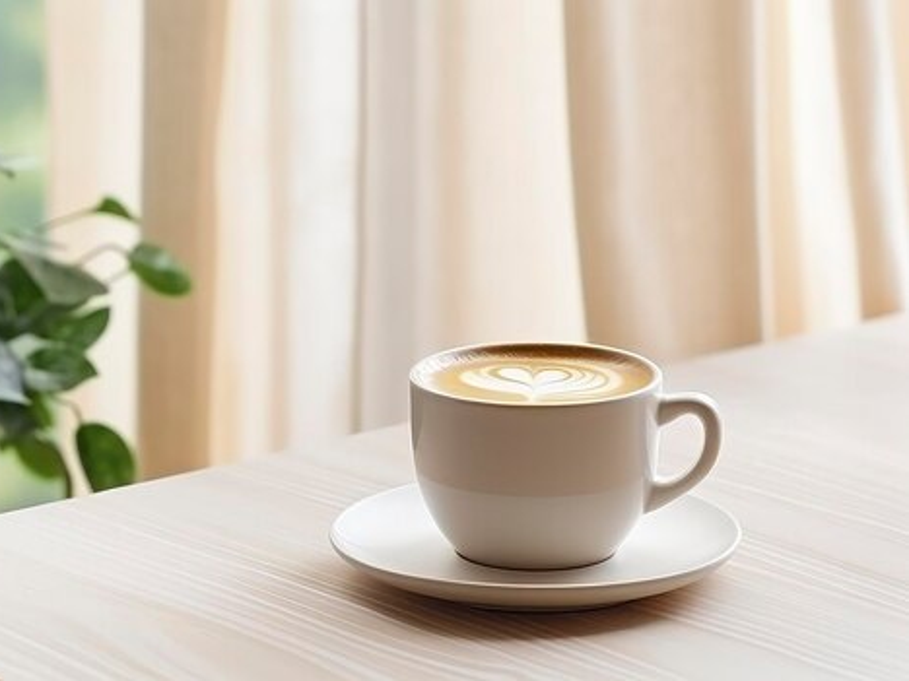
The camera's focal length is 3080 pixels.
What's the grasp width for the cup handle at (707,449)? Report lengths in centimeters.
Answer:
roughly 2.5 centimeters
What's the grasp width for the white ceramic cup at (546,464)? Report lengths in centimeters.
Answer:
roughly 8.1 centimeters
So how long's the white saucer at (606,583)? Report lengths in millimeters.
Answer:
roughly 145 millimeters
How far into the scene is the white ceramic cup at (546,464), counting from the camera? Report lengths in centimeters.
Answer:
roughly 111.5 centimeters
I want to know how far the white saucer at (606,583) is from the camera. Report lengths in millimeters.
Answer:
roughly 1114 millimeters
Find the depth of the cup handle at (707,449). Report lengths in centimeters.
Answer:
roughly 115.0 centimeters
